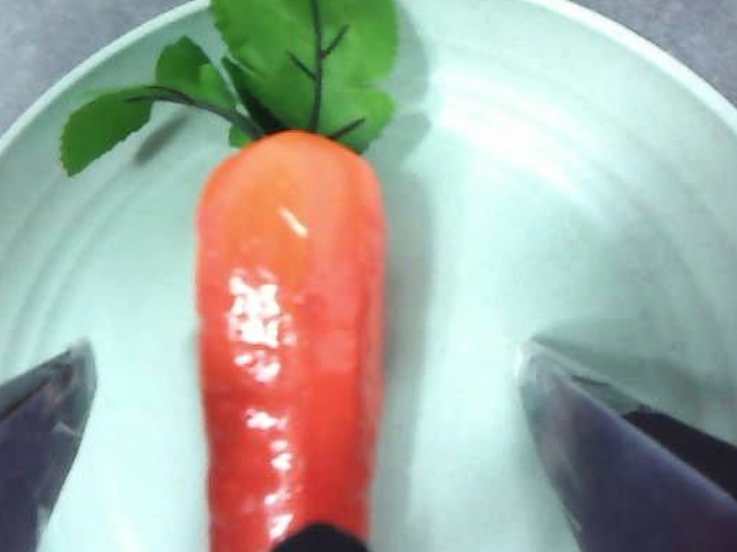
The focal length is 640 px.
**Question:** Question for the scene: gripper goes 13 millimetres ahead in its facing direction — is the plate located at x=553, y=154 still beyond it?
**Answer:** yes

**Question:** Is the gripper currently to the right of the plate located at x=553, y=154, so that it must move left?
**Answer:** no

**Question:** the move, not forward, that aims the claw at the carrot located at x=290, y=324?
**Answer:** left by 3 millimetres and up by 16 millimetres

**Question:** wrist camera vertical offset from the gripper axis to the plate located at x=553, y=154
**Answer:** up by 38 millimetres

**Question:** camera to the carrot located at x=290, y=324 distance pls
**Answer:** 115 millimetres

